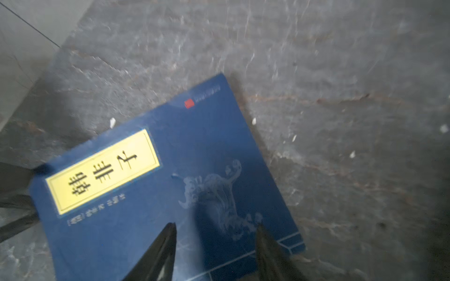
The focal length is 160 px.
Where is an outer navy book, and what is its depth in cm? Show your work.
Position in the image: (177, 167)
Edge pixels: (53, 261), (264, 161)
Apparent size = √((264 - 53)² + (261 - 161)²) = 233 px
True size ≈ 18.1 cm
Depth = focal length · true size / apparent size = 160 · 18.1 / 233 = 12.4 cm
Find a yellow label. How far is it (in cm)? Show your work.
Position in the image: (124, 161)
Edge pixels: (53, 197), (153, 146)
Apparent size = √((153 - 53)² + (197 - 146)²) = 112 px
True size ≈ 9.5 cm
Depth = focal length · true size / apparent size = 160 · 9.5 / 112 = 13.6 cm
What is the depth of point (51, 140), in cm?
17.7
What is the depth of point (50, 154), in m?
0.172
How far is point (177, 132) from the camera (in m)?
0.127
